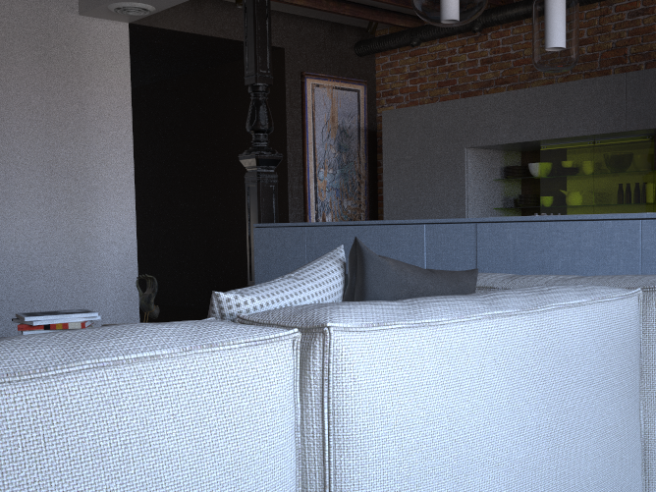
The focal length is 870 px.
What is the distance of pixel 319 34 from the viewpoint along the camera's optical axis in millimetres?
8147

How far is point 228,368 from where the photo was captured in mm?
1298

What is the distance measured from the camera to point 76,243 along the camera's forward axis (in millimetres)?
6630

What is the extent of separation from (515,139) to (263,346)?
540 centimetres

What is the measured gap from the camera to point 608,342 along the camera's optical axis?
1.94m

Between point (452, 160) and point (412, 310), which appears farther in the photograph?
point (452, 160)

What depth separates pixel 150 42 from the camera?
25.1ft

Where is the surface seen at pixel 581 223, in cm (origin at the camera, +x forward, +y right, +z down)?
(338, 100, -9)

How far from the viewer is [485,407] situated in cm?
163

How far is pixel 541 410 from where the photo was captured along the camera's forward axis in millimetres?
1735

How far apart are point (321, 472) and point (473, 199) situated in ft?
18.5

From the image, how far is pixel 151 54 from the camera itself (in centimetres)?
814

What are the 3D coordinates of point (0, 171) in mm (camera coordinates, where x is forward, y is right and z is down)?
(6278, -2291, -518)

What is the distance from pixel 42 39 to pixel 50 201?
1.16 meters

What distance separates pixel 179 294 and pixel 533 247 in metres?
6.37

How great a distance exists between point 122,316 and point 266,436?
226 inches

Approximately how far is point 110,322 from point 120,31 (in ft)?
7.32

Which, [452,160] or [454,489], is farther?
[452,160]

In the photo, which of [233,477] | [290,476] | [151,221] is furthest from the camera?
[151,221]

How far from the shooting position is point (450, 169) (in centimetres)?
695

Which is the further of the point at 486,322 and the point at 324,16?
the point at 324,16

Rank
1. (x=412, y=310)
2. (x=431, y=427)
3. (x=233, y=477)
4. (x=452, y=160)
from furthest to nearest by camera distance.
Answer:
1. (x=452, y=160)
2. (x=412, y=310)
3. (x=431, y=427)
4. (x=233, y=477)

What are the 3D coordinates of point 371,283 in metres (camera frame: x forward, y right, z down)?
(1.91, 0.10, 0.08)
